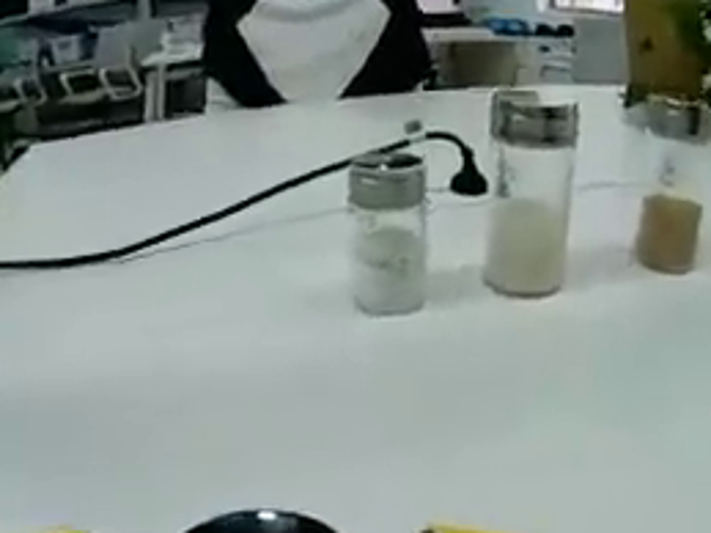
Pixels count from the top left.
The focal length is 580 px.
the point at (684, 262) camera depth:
38 centimeters
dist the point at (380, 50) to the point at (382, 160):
87 centimeters
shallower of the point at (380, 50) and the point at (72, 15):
the point at (380, 50)
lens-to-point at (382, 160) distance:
33 centimeters
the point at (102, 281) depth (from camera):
40 centimeters
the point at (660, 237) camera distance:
38 centimeters
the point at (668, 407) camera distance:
26 centimeters
